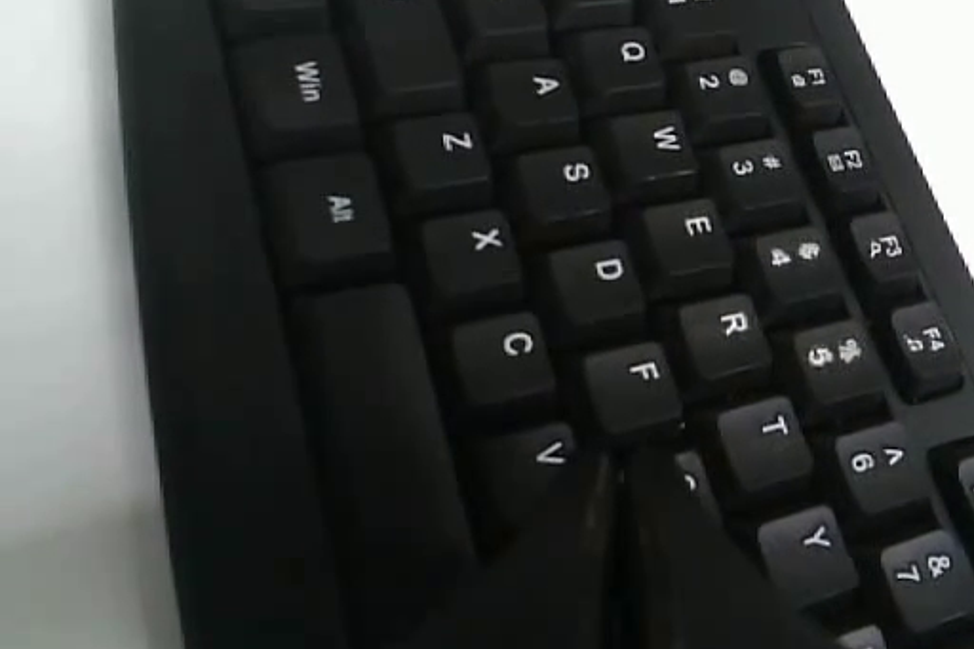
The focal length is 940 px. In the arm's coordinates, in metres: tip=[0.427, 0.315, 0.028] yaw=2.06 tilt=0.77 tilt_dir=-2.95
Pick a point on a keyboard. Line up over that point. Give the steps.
Keyboard: at (508, 183)
Where the gripper would land: (574, 583)
Offset right in the image: about -0.013 m
Offset up in the image: about 0.067 m
Image right, in the arm's axes = (cos(yaw), sin(yaw)) = (cos(2.06), sin(2.06)) = (-0.470, 0.883)
Image up, in the arm's axes = (-sin(yaw), cos(yaw)) = (-0.883, -0.470)
Move = offset right * image right + offset up * image up = -0.013 * (-0.470, 0.883) + 0.067 * (-0.883, -0.470) = (-0.053, -0.043) m
Target = tip + move = (0.427, 0.315) + (-0.053, -0.043) = (0.374, 0.272) m
Distance to move = sqrt((-0.053)^2 + (-0.043)^2) = 0.068 m
Lined up before moving (within 0.02 m)? 0.068 >= 0.02, so no
